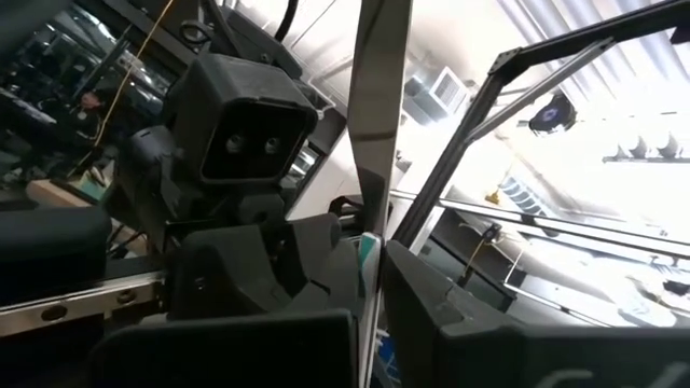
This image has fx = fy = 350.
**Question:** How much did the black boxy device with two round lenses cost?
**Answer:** The photo doesn't show what it cost, so I can't tell.

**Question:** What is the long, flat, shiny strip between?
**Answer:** It is between the black gripper jaws at the bottom of the view.

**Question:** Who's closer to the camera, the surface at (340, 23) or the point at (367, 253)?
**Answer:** The point at (367, 253)

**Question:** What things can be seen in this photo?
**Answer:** There are black gripper jaws, a long shiny strip, a black boxy device with two round lenses, metal frame bars, cables and a bright ceiling.

